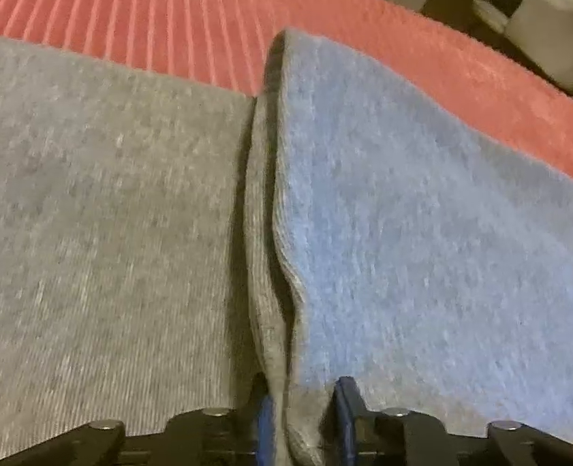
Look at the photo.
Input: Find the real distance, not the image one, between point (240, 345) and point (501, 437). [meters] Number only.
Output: 0.122
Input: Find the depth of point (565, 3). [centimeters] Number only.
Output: 117.8
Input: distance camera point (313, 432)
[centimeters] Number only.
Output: 13.1
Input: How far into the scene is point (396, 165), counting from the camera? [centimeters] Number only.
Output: 23.2
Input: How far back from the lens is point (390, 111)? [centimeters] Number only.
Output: 24.8
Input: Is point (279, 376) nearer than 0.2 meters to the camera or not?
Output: yes
